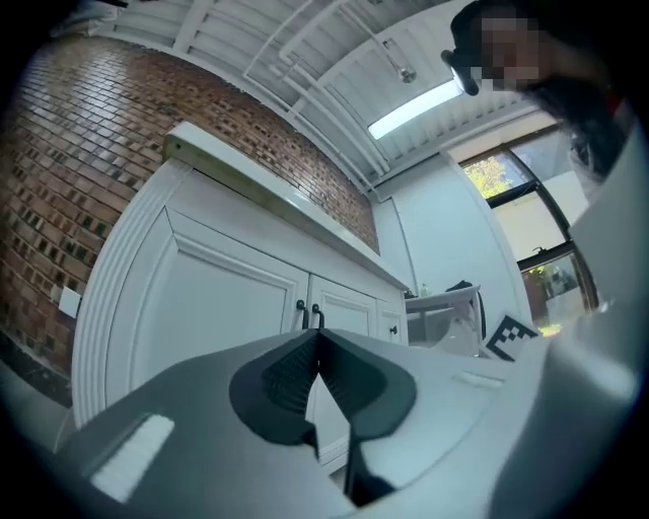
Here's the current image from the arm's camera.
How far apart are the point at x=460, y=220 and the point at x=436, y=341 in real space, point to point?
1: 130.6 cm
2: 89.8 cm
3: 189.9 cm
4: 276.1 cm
1: 130.6 cm
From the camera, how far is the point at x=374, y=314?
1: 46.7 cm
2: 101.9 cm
1: 46.7 cm
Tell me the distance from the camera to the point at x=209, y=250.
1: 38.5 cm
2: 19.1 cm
2: 19.1 cm
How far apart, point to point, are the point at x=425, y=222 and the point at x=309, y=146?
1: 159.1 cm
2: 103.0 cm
1: 159.1 cm
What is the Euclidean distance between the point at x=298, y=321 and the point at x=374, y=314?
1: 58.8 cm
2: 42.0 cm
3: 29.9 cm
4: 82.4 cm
3: 29.9 cm
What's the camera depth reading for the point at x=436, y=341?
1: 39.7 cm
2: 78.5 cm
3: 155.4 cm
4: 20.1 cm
2: 78.5 cm
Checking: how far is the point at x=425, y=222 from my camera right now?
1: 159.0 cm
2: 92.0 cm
1: 159.0 cm
